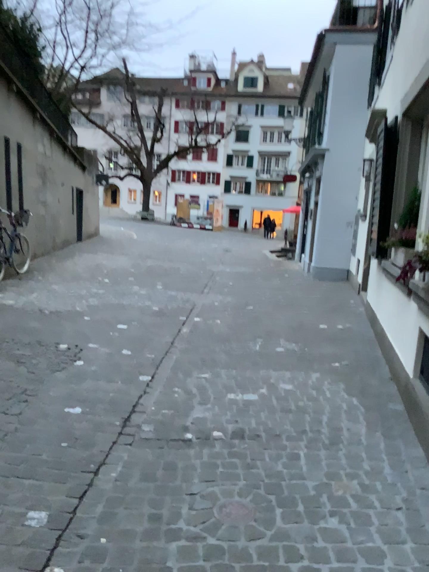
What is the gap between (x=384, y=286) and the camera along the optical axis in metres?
4.72

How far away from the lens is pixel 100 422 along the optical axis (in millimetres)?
2859

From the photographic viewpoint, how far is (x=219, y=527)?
1928 millimetres

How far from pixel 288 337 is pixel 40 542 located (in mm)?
3279

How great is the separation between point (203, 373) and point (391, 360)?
5.30ft

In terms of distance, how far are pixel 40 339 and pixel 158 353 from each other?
114cm

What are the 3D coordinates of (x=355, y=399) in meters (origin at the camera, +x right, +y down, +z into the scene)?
(0.98, 0.83, 3.28)

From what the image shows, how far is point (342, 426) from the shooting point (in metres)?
2.85

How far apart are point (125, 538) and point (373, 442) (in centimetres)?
148

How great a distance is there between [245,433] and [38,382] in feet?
5.21

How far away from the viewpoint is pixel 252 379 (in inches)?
144

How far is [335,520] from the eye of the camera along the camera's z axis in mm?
1970

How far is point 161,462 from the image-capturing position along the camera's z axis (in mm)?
2434

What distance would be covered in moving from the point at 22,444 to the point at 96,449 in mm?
387

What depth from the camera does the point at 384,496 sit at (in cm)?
214

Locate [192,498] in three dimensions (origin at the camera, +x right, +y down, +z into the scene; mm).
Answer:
(-96, 981, 2123)

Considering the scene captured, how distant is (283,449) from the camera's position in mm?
2578

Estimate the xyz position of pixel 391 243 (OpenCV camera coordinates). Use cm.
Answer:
(168, -34, 447)
